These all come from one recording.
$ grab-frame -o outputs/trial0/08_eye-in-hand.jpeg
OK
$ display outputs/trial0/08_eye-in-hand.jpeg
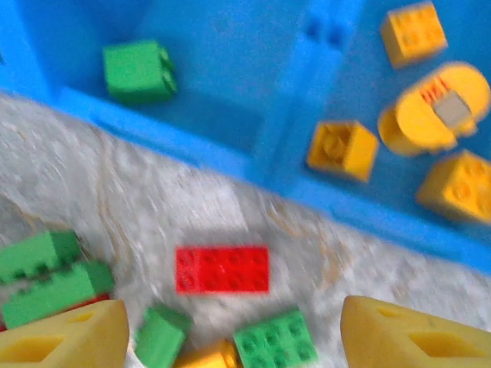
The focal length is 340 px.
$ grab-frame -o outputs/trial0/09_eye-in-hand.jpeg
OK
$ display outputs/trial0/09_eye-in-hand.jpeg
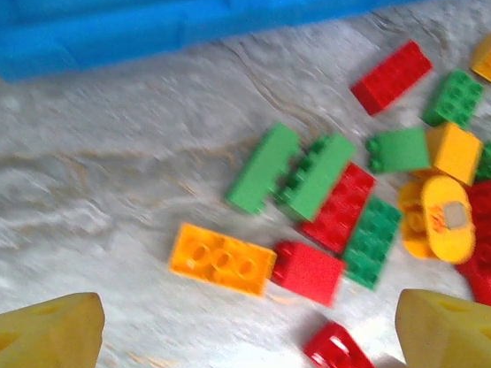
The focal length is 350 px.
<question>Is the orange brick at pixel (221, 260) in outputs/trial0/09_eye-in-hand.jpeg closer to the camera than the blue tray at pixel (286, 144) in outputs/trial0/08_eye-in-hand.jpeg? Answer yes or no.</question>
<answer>No.</answer>
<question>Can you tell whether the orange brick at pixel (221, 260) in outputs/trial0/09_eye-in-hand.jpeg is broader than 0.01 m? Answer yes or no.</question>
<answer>Yes.</answer>
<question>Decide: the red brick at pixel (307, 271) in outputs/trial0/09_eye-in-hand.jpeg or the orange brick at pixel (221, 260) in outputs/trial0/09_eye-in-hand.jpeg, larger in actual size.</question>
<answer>The orange brick.</answer>
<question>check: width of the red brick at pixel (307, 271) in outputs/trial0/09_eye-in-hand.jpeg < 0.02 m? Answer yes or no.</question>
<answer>No.</answer>
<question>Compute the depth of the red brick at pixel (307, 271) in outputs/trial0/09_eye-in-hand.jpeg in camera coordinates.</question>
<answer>0.227 m.</answer>
